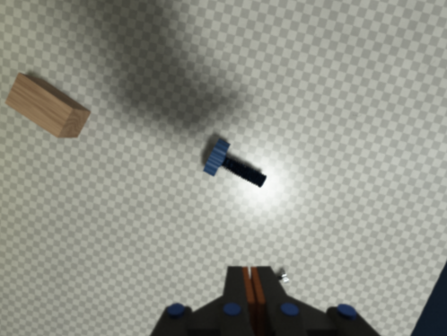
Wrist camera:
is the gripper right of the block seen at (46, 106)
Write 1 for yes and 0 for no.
1
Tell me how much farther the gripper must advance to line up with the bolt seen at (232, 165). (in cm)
The approach depth from the fingertips to the bolt seen at (232, 165) is about 22.6 centimetres.
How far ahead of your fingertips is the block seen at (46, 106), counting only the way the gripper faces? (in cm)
Along where the gripper points, the separation between its tips and the block seen at (46, 106) is 22.2 centimetres.
